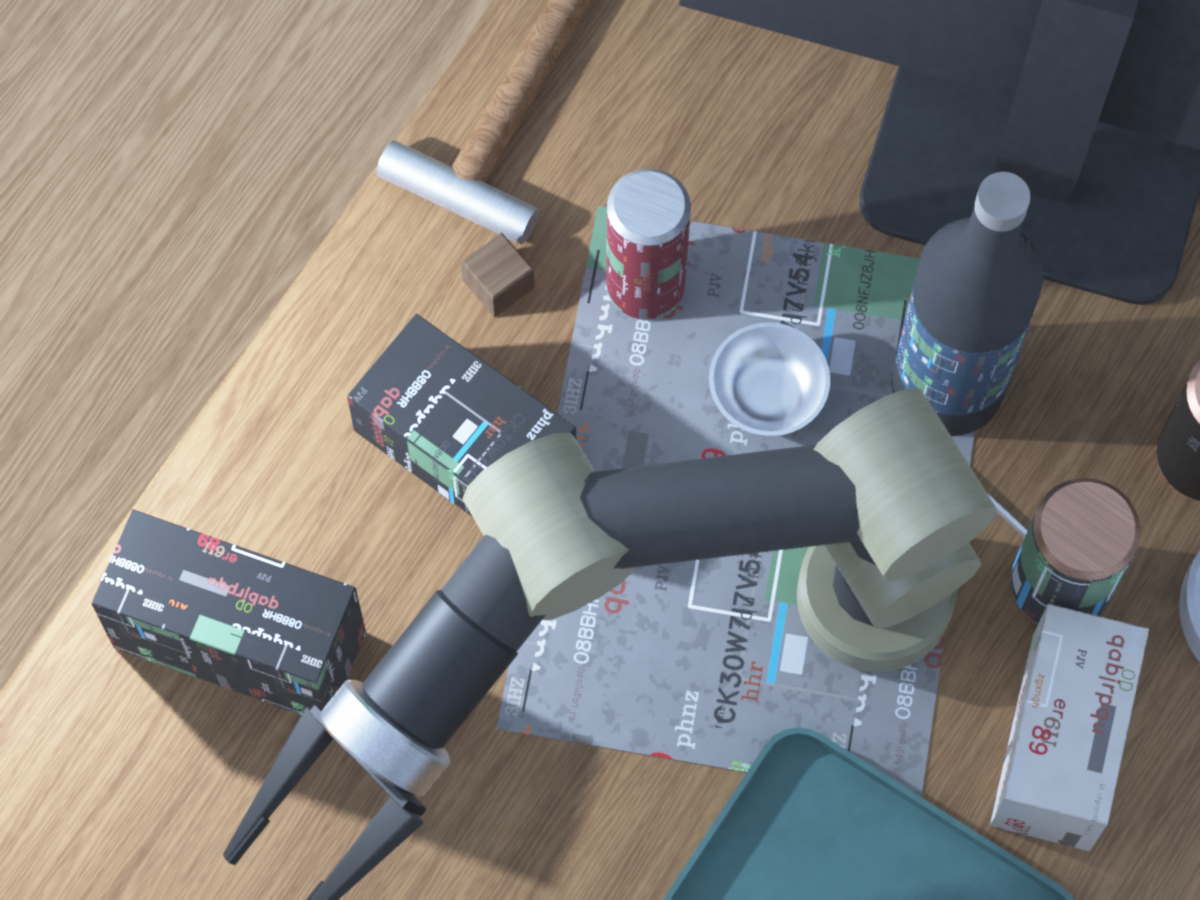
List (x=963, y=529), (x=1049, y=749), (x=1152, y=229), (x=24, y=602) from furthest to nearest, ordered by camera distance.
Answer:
(x=24, y=602)
(x=1152, y=229)
(x=1049, y=749)
(x=963, y=529)

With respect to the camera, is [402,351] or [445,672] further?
[402,351]

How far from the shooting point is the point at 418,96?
2.869 m

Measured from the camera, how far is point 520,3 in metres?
2.199

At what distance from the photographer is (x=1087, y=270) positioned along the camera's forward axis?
83.55 inches

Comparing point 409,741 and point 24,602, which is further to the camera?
point 24,602

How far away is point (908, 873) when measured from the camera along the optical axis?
1990mm

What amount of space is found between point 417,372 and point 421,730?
27.7 centimetres

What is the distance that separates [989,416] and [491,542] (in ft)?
1.302

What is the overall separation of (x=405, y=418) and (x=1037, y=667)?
42.9 centimetres

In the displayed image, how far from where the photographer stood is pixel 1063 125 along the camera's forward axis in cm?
203.6

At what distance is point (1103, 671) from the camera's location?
1.960 meters

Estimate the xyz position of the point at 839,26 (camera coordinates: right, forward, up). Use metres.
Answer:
(0.156, 2.061, 0.276)

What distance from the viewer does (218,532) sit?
81.43 inches

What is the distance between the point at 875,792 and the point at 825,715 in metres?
0.059

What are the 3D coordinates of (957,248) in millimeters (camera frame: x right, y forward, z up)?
(213, 1887, 120)

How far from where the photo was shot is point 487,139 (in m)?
2.136

